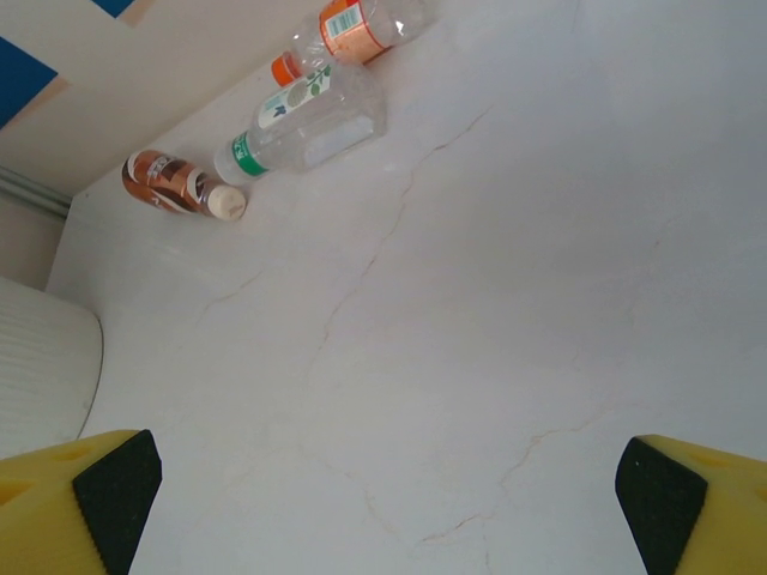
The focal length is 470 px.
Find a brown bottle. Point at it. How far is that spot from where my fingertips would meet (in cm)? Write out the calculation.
Where the fingertips would meet: at (387, 455), depth ≈ 9.4 cm
Brown bottle: at (181, 182), depth ≈ 46.2 cm
Ahead = object depth − fingertip depth = 46.2 − 9.4 = 36.8 cm
Right of the fingertips ≈ -19.8 cm
Down from the fingertips ≈ -13.7 cm
Straight-line distance = √(ahead² + right² + down²) = √(36.8² + (-19.8)² + (-13.7)²) = 44.0 cm
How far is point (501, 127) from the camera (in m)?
0.318
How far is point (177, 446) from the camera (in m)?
0.397
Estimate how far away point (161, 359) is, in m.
0.457
